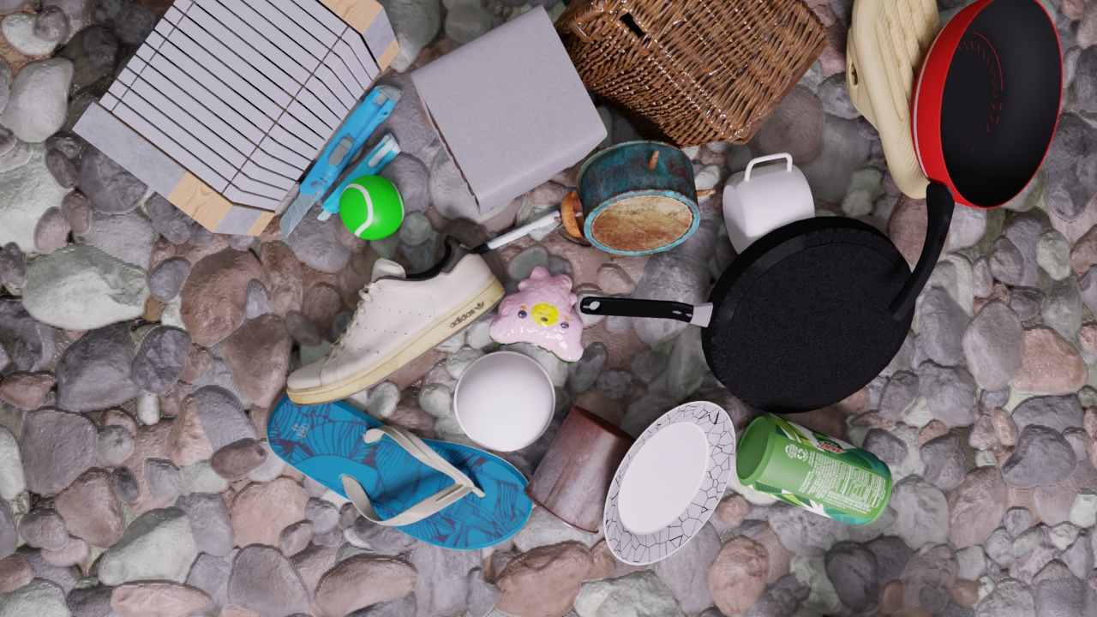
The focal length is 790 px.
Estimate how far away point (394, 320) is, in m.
0.748
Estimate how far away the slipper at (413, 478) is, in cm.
82.5
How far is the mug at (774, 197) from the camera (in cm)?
80.8
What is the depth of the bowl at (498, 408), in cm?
83.6
